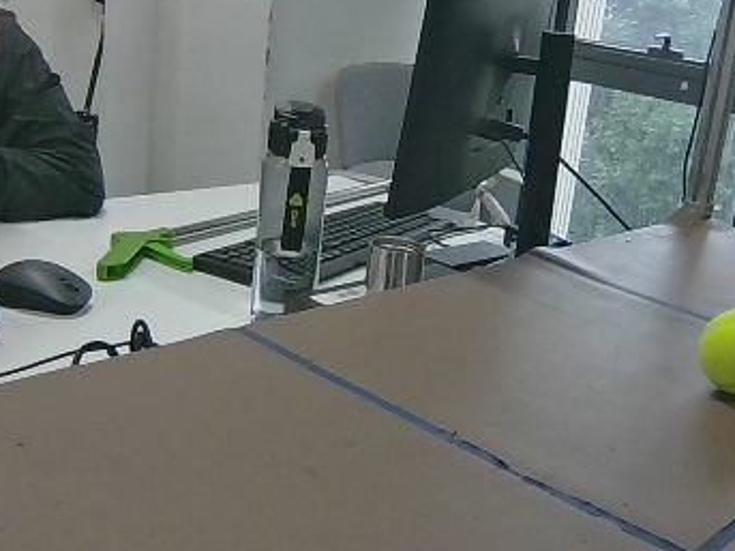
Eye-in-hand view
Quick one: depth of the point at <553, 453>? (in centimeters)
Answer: Roughly 64.1 centimeters.
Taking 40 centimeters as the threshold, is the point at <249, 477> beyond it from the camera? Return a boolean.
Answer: True
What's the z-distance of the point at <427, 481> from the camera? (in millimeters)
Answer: Roughly 594 millimeters.
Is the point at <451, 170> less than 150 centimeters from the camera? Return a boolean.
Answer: True
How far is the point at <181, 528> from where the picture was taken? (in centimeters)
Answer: Roughly 52.6 centimeters.
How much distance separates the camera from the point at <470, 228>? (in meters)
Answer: Roughly 1.529 meters.
